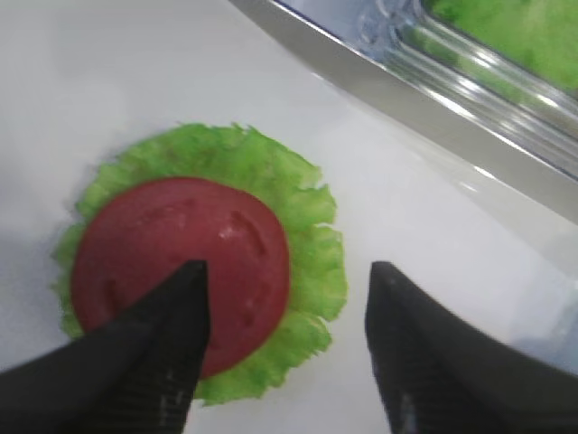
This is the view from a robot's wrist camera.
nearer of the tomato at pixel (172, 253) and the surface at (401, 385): The surface at (401, 385).
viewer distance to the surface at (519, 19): 18.9 centimetres.
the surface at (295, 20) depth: 19.6 centimetres.
